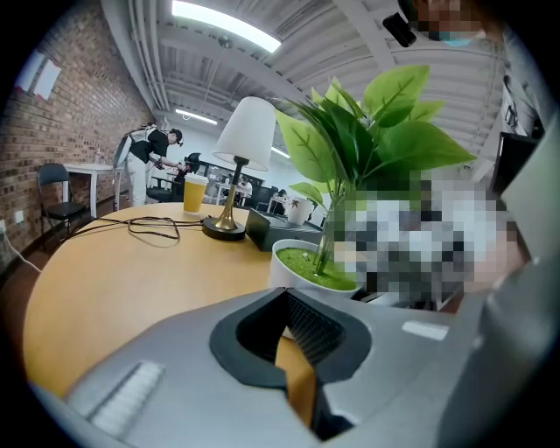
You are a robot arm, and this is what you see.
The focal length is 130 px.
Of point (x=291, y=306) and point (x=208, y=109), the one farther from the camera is point (x=208, y=109).
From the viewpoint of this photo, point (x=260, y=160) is 0.30 m away.
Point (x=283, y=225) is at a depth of 0.39 m.
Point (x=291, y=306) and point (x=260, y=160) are 0.31 m apart.
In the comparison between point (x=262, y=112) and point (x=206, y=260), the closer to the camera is point (x=206, y=260).
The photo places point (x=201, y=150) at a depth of 4.05 m.
